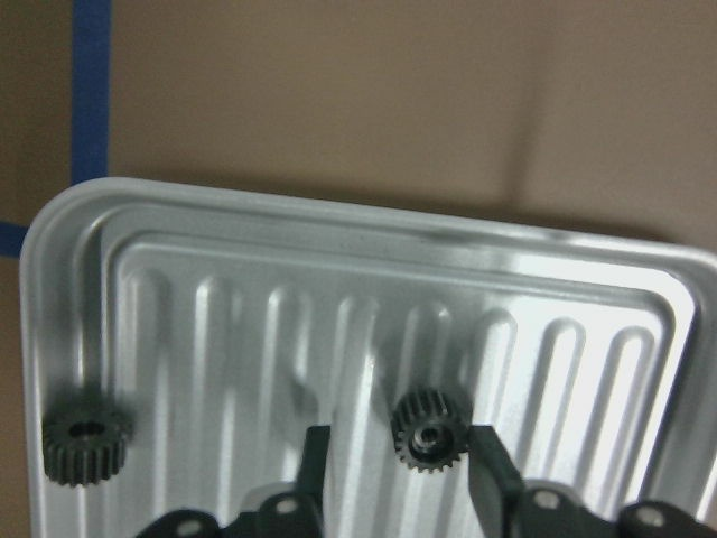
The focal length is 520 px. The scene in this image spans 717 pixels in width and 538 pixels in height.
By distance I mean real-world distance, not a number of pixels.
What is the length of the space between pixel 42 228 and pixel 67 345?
0.118ft

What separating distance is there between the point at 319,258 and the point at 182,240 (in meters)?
0.039

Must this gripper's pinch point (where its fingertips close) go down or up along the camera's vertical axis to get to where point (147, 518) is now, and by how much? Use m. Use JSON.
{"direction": "down", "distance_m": 0.023}

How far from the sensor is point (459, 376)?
0.155 meters

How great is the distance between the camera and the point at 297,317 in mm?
151

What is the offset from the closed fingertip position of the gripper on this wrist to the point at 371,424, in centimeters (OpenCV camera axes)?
(-0.9, -1.0, -0.1)

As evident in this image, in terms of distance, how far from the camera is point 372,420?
15.9 cm

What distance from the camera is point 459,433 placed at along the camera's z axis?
146 millimetres

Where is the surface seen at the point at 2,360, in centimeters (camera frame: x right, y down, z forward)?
(-10.9, 2.8, 15.8)

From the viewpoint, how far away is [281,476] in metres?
0.164

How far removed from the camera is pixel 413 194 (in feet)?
0.475

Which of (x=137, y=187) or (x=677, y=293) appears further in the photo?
(x=677, y=293)

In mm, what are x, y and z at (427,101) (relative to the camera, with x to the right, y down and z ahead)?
(18, -45, 139)

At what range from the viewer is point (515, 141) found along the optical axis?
14.1 centimetres

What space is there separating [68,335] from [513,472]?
0.126m

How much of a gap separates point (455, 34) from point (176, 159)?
0.081 m

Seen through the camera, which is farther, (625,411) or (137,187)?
(625,411)

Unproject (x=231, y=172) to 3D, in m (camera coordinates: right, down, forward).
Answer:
(-0.036, -0.027, 0.143)

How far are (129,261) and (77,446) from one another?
5.2 centimetres

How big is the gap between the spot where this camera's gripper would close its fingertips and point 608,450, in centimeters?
6.6

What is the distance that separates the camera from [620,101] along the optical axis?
0.139 metres

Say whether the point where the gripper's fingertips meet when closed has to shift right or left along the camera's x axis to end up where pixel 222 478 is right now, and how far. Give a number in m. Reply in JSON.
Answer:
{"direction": "left", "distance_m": 0.055}

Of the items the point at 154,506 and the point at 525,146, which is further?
the point at 154,506

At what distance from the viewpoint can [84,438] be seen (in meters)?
0.144

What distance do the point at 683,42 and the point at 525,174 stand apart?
0.170ft
